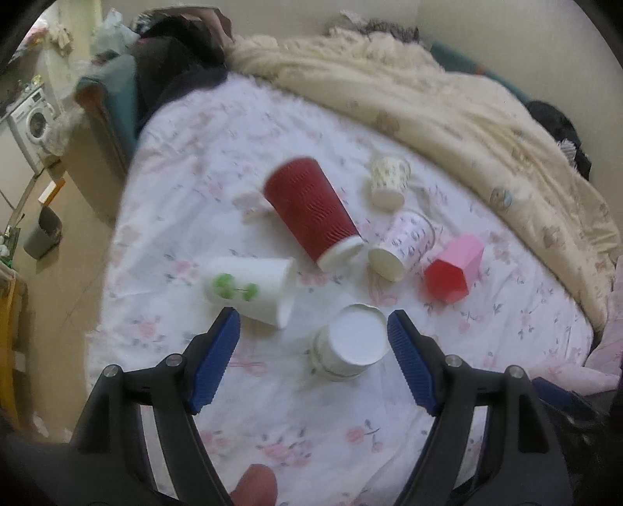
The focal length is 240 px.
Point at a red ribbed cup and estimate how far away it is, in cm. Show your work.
Location: (299, 190)
Edges: (290, 230), (337, 196)
Size in the image = √((337 - 290)² + (230 - 196)²) = 58 px
Real size ≈ 6.9 cm
Distance = focal length · real size / size in the image = 240 · 6.9 / 58 = 28.6 cm
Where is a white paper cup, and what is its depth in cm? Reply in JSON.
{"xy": [260, 287], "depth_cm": 20.3}
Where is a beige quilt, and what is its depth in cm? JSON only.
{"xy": [463, 122], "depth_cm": 46.8}
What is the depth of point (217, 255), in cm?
28.5
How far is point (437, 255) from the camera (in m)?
0.33
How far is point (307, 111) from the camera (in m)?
0.50
